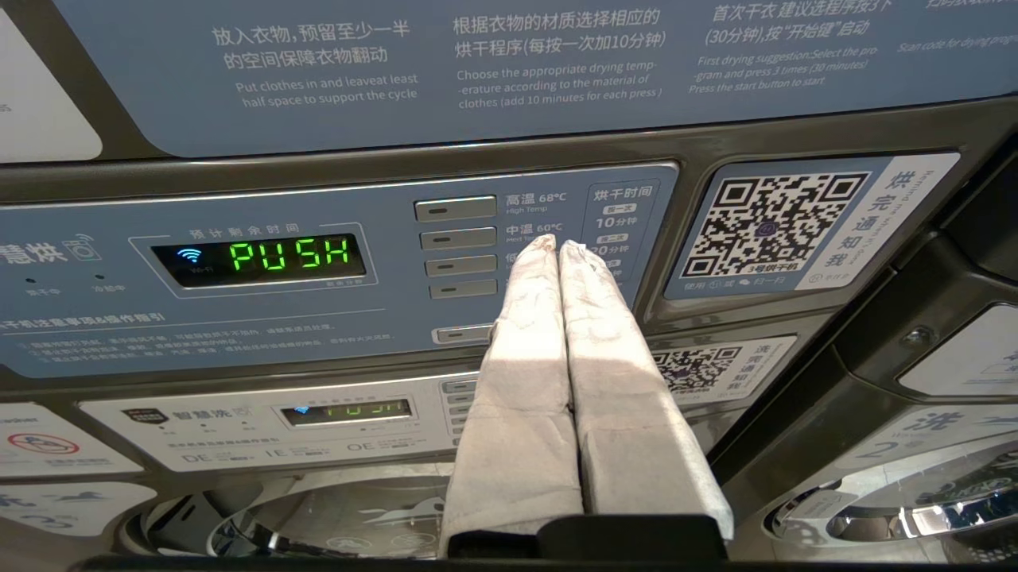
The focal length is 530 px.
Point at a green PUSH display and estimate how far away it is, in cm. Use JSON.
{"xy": [290, 256], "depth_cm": 19.1}
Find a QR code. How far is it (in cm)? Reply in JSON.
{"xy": [775, 222], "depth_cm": 22.3}
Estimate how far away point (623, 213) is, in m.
0.197
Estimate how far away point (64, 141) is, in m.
0.144
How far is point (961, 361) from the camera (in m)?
0.360
